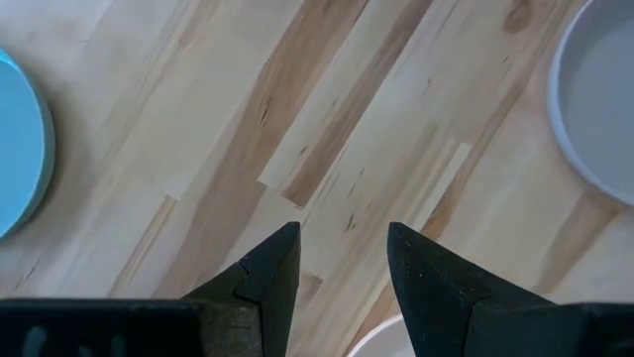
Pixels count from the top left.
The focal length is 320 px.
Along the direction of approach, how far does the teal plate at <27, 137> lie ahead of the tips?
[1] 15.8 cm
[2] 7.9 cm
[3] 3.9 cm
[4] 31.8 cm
1

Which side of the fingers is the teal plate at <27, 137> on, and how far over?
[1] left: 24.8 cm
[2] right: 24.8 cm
1

